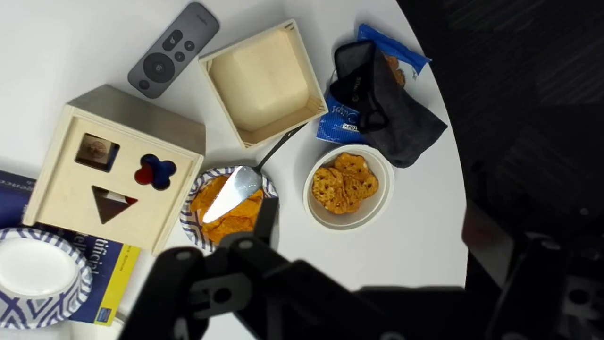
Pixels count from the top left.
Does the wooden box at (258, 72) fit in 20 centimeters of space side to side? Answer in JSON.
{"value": true}
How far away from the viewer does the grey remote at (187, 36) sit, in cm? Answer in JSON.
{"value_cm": 45.7}
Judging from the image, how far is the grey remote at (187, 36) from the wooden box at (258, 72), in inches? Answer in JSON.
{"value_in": 4.1}
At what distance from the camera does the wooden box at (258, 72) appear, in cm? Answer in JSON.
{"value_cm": 50.1}
